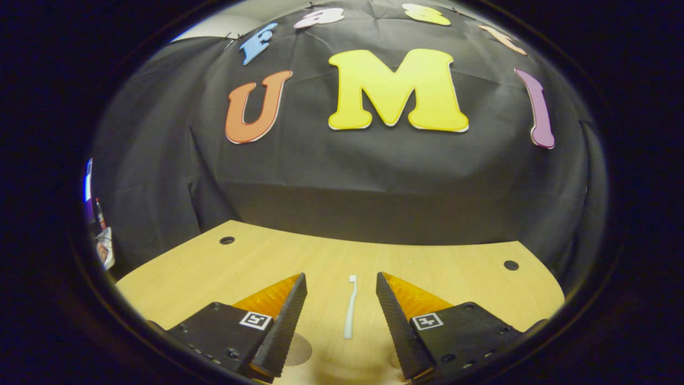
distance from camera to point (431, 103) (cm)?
Its depth is about 34.2 centimeters.
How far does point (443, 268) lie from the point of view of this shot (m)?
I'd estimate 0.346 meters.
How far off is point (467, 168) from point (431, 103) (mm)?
They're about 204 millimeters apart.
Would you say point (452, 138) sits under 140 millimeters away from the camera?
No.
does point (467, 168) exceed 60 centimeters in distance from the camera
No.
